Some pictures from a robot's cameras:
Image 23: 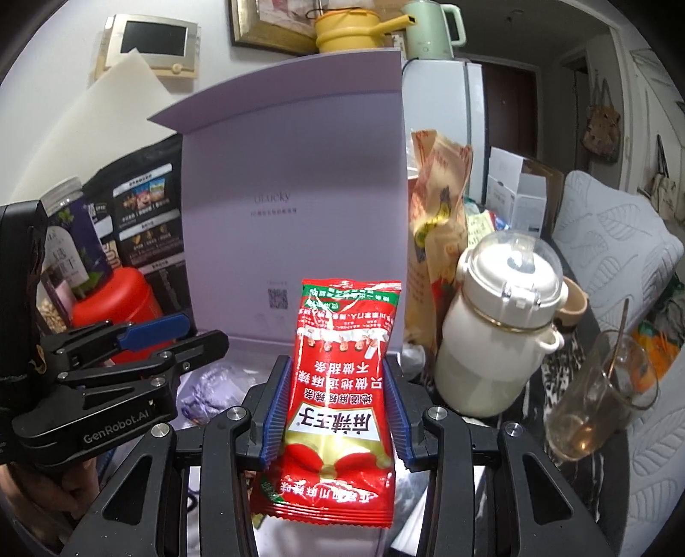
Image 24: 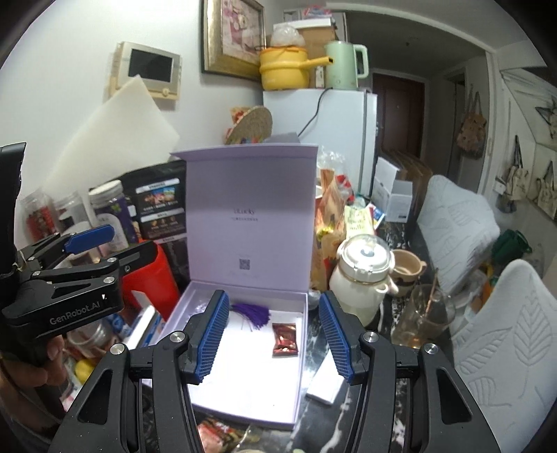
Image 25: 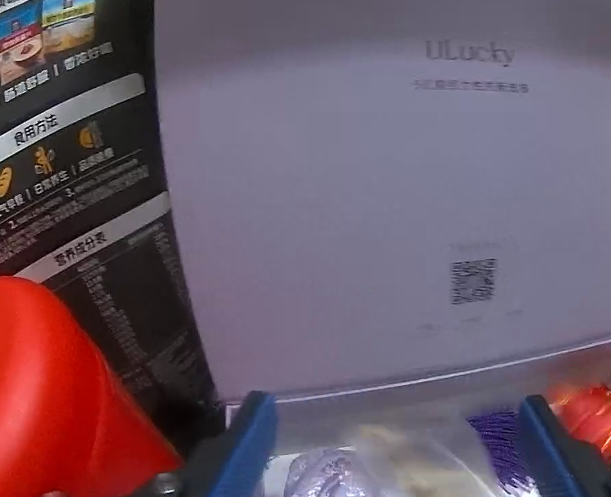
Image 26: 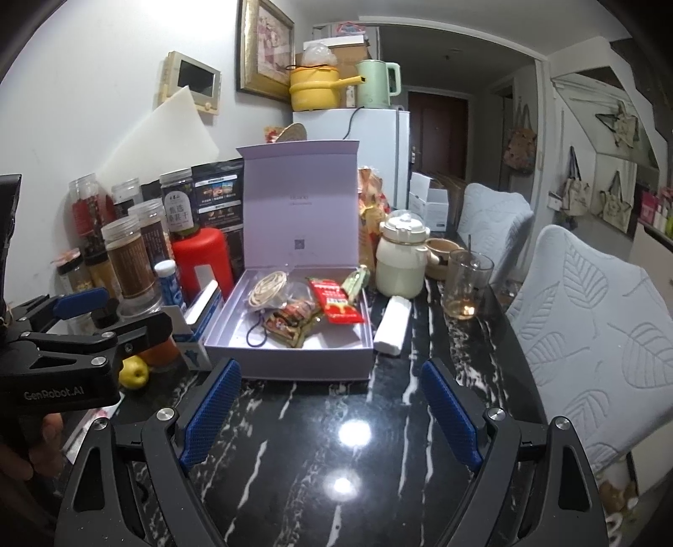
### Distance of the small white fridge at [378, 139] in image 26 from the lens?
approx. 95.4 centimetres

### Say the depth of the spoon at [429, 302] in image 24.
approx. 27.4 centimetres

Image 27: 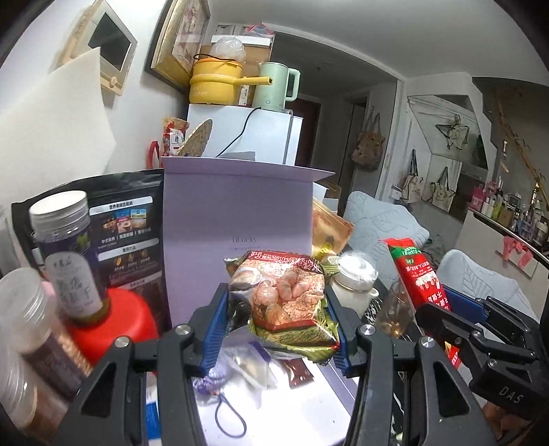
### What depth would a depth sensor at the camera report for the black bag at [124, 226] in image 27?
approx. 21.3 centimetres

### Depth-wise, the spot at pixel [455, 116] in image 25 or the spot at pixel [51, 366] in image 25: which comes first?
the spot at pixel [51, 366] in image 25

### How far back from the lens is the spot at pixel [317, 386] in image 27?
approx. 25.7 centimetres

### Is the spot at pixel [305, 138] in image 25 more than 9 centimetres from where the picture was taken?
yes

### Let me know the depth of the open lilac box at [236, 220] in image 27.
approx. 28.7 centimetres

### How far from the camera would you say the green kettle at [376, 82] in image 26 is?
approx. 83.6 centimetres

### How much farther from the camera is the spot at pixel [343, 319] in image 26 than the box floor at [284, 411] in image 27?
15.8 centimetres

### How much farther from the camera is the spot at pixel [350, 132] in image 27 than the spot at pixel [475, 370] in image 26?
248.8 centimetres

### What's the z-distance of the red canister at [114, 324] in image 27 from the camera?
approx. 14.4 centimetres

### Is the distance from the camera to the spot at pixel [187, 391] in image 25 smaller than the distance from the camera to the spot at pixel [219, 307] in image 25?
no

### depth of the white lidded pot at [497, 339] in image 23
approx. 15.5 centimetres

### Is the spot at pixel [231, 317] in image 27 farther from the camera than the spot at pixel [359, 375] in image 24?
yes

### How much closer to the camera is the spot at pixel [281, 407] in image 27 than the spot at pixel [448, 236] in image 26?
60.4 centimetres

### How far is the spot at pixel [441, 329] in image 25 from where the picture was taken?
approx. 16.3 centimetres

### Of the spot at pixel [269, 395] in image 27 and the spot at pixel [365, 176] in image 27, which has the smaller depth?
the spot at pixel [269, 395] in image 27

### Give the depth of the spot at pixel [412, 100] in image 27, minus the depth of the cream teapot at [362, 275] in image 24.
121.9 centimetres

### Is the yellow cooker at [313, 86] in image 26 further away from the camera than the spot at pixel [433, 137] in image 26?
no

